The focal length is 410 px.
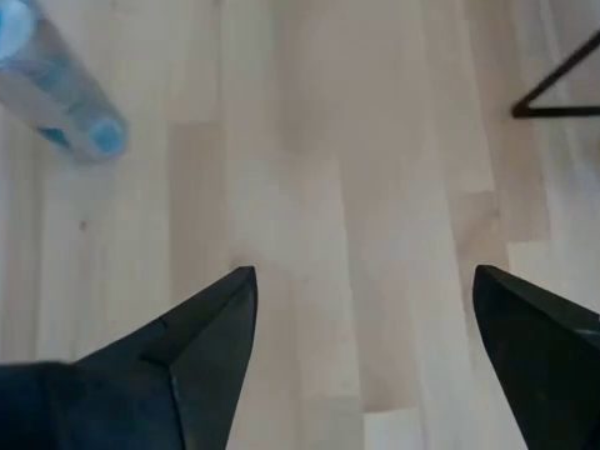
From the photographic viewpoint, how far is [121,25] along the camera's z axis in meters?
0.364

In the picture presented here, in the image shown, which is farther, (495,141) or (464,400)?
(495,141)

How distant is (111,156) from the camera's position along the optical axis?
334 millimetres

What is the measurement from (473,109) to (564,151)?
0.096 m

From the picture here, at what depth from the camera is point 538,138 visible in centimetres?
36.6

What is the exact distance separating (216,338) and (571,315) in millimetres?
66

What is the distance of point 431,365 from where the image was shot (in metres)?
0.318

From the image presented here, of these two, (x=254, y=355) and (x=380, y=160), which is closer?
(x=254, y=355)

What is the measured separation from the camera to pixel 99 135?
303mm

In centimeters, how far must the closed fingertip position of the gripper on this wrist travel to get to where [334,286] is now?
22.1

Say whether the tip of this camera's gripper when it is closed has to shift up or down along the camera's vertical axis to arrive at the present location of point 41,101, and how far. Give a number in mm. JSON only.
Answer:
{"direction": "up", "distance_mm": 90}

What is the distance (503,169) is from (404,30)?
16.1 cm

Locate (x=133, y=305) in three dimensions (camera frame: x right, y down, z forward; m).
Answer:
(-0.126, 0.061, 0.316)

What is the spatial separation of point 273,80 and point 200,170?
0.338ft

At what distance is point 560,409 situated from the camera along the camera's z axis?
70 millimetres

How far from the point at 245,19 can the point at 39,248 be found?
0.847ft

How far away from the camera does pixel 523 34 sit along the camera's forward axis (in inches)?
15.31

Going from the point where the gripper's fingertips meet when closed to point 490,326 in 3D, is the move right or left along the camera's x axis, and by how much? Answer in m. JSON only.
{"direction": "right", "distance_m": 0.028}

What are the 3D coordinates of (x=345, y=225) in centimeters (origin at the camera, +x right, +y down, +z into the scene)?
(3.8, 0.0, 33.8)

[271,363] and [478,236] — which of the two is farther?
[478,236]

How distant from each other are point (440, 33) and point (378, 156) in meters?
0.146

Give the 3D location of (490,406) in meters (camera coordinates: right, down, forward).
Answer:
(0.152, 0.145, 0.314)

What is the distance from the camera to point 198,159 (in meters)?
0.342

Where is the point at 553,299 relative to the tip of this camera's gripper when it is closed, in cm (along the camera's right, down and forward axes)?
(3.4, -0.3, -2.8)

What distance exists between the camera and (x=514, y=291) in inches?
3.31
